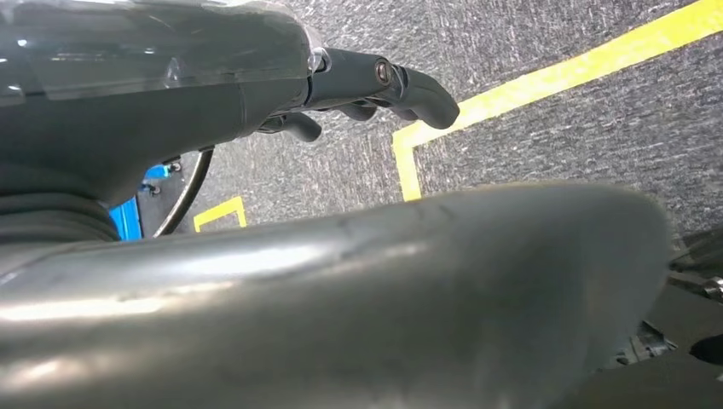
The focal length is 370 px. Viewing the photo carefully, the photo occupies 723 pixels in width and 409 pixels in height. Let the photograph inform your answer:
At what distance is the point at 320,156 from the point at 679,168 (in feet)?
2.439

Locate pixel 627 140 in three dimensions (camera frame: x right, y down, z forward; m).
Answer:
(0.382, -0.098, 0.526)

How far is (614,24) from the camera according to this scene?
529 mm

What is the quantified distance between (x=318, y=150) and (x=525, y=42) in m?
0.563

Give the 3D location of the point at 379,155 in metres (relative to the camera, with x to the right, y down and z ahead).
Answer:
(0.038, -0.121, 0.848)

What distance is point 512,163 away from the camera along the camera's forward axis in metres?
0.641

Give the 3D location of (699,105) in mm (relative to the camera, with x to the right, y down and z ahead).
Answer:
(436, -134, 472)

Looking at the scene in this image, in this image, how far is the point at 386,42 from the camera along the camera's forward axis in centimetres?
81.5

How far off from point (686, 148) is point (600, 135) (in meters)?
0.102

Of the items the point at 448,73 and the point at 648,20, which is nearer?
the point at 648,20

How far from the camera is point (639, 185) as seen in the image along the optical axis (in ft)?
1.704

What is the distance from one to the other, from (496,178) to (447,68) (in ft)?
0.783

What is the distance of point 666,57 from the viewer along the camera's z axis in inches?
19.37

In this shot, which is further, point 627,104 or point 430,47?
point 430,47

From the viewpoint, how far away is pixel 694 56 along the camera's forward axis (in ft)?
1.551

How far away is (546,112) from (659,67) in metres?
0.150

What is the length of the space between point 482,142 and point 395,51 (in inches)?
11.56

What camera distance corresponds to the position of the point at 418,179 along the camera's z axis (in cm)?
77.9

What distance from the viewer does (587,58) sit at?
21.76 inches

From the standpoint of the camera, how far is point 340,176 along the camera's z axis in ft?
3.088
